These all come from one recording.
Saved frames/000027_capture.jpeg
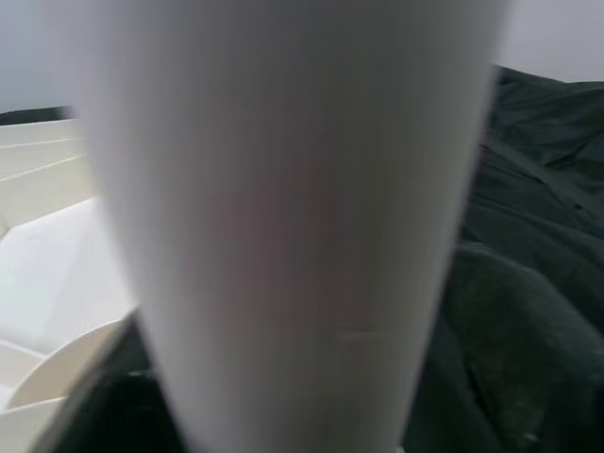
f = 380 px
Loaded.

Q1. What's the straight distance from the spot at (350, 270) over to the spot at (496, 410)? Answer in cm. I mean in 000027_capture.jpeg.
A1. 3.2

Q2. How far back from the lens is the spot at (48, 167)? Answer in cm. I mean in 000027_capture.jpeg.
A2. 28.6

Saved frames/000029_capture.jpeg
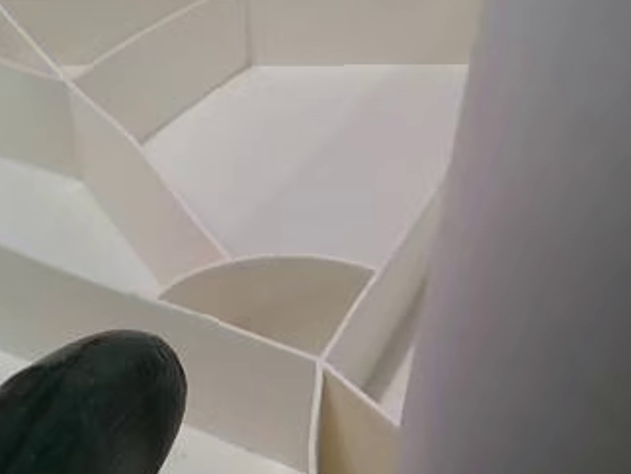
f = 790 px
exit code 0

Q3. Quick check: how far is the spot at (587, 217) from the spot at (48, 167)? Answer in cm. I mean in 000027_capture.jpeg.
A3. 35.7

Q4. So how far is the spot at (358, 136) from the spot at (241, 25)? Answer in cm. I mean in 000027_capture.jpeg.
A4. 2.4

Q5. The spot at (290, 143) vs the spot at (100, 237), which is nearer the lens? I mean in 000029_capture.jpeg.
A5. spot at (100, 237)

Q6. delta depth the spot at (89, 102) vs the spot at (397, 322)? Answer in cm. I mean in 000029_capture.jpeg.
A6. 5.3

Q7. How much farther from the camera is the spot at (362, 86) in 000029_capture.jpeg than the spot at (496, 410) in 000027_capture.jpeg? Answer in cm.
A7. 22.2

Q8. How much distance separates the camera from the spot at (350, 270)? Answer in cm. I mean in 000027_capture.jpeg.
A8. 6.0

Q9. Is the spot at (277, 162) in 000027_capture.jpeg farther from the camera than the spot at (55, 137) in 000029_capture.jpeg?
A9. Nope

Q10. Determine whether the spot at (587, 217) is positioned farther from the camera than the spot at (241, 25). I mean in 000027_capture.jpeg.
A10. Yep

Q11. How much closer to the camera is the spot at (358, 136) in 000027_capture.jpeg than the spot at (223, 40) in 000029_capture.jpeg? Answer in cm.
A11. 21.9

